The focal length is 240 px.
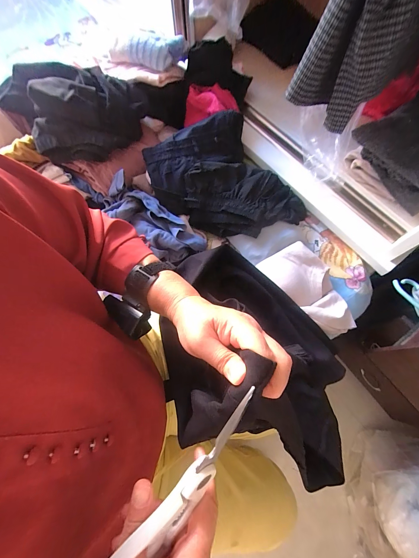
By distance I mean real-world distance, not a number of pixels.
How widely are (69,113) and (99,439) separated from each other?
2.182 ft

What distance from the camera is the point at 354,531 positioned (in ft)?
2.680

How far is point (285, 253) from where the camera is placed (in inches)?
22.88

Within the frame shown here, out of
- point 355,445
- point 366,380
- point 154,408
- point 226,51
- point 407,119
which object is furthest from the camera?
point 355,445

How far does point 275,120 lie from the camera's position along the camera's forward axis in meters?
0.889

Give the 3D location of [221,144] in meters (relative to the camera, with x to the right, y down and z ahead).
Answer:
(0.032, -0.370, 0.653)

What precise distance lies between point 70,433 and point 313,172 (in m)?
0.732

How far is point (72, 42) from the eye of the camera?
3.840 feet

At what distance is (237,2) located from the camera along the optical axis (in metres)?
0.659

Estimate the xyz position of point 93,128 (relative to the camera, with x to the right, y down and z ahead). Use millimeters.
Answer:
(-280, -365, 576)

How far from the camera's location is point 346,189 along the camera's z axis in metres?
0.640

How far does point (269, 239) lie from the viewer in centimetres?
58.3

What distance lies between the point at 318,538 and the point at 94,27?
232.3 centimetres

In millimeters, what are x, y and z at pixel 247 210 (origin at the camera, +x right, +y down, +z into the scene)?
(93, -170, 586)

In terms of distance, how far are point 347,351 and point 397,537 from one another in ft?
1.532

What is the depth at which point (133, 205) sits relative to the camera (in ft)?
1.932

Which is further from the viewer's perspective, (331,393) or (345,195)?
(331,393)

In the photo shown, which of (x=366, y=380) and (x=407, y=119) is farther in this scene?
(x=366, y=380)

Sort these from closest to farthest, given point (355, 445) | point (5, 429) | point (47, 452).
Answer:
point (5, 429), point (47, 452), point (355, 445)

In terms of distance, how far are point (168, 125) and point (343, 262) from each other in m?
0.700

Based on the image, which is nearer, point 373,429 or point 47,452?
point 47,452

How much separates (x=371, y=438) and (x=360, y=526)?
0.898 ft

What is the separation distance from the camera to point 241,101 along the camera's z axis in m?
0.812
